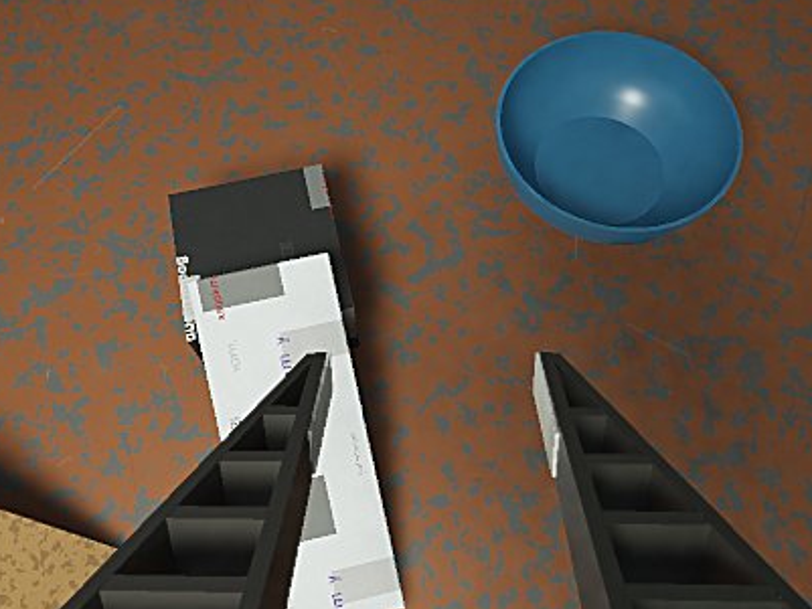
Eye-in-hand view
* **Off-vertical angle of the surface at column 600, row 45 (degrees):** 8
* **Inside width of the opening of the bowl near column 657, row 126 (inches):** 3.9
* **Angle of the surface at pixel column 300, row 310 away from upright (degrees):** 66
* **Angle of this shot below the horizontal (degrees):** 67
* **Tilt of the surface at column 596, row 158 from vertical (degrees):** 90
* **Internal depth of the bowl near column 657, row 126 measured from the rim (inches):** 1.3
